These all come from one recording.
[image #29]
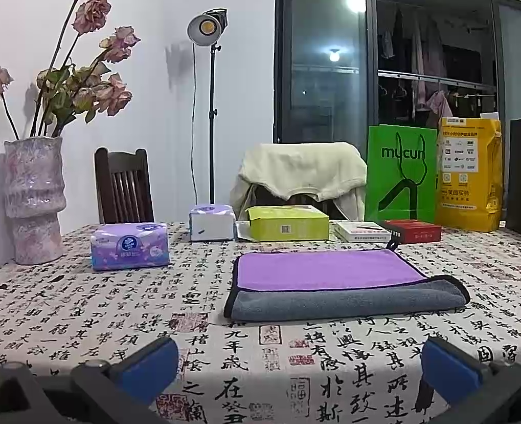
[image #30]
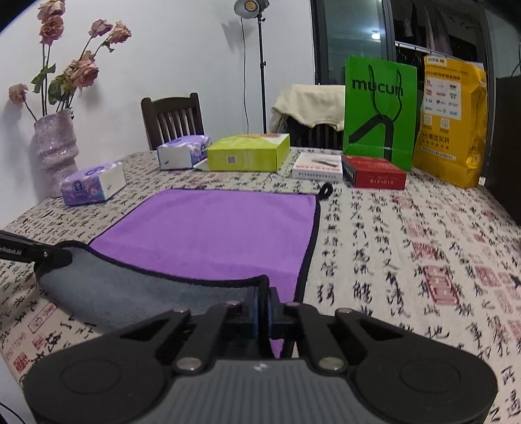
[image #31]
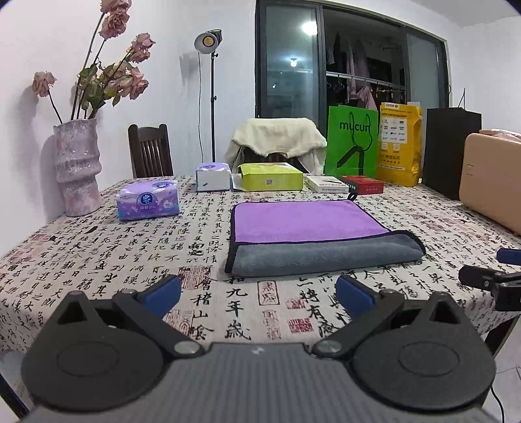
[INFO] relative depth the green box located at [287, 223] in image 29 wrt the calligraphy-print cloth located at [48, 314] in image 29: 38.9 cm
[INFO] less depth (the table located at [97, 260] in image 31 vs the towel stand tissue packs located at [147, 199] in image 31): the table
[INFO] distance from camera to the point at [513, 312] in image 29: 38.5 cm
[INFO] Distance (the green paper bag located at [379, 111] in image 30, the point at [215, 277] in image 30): 50.8 cm
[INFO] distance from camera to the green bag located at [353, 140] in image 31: 76.2 cm
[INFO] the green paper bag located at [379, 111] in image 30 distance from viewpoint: 45.4 cm
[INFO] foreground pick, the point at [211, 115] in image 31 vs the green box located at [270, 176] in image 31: the green box located at [270, 176] in image 31
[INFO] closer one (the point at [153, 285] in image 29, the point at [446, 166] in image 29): the point at [153, 285] in image 29
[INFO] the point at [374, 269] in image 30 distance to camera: 22.1 cm
